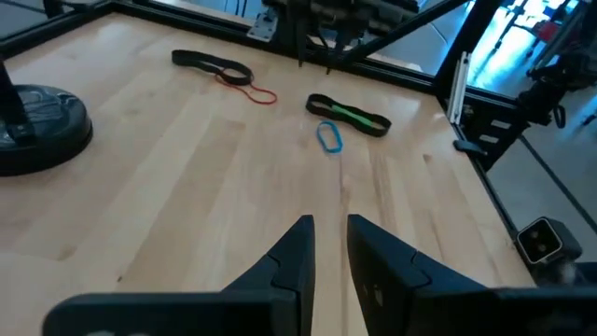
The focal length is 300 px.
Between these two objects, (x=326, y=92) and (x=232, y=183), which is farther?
(x=326, y=92)

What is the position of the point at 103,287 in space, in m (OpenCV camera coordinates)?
(-0.155, 0.091, 0.234)

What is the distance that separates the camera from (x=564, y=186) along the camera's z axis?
6.928 ft

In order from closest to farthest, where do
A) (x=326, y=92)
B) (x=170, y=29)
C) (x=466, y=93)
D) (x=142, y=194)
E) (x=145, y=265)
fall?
(x=145, y=265), (x=142, y=194), (x=326, y=92), (x=170, y=29), (x=466, y=93)

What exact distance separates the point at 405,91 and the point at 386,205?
37.8 cm

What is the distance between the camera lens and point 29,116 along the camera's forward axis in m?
0.312

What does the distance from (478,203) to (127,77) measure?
0.550 m

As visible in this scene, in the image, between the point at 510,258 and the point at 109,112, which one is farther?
the point at 109,112

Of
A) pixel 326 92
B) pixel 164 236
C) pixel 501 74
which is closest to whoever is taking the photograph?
pixel 164 236

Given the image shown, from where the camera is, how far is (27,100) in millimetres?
328

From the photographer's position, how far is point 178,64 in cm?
51.9

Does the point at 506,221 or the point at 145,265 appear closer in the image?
the point at 145,265

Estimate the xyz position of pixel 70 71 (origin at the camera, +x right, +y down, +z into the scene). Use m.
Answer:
(-0.336, -0.146, 0.436)

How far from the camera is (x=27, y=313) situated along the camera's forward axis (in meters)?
0.212

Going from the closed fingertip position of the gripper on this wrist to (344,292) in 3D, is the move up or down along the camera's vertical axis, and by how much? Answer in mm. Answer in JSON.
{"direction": "down", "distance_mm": 93}

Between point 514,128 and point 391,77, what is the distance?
0.316 m

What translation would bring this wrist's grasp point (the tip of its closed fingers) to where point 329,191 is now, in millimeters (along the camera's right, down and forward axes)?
(26, 6, 265)

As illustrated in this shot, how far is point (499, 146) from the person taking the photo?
2.381 ft

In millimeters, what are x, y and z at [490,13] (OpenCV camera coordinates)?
(353, -294, 557)

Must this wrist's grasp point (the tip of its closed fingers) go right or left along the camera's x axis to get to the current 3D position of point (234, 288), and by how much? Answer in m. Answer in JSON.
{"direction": "left", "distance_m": 0.023}

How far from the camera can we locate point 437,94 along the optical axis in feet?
2.205

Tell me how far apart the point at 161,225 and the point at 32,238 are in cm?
9.9

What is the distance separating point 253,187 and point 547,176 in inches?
100.79

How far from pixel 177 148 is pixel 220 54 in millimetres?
294

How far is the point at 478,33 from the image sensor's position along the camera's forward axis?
58.1 centimetres

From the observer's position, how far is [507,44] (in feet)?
13.406

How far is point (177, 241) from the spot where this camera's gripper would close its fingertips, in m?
0.215
